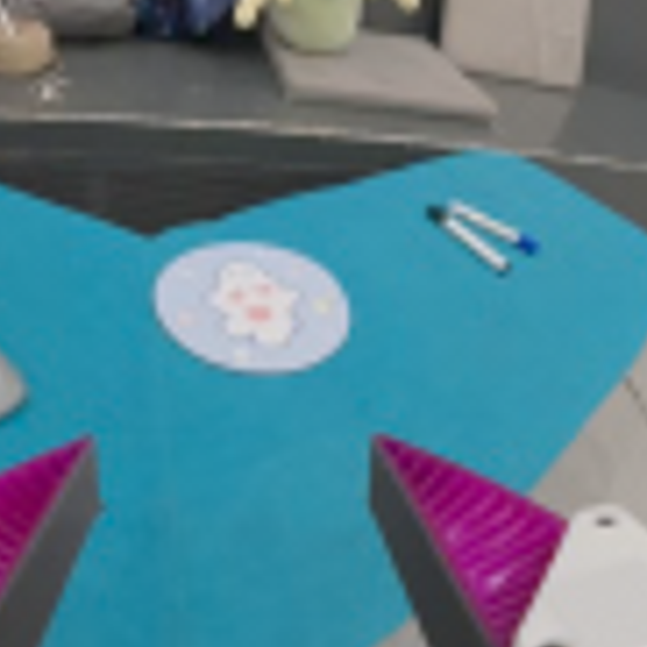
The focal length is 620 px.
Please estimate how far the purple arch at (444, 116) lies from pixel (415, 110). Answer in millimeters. No purple arch in this image
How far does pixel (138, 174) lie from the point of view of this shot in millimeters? 980mm
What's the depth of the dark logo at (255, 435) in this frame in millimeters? No dark logo in view
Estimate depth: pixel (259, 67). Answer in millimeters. 1226mm
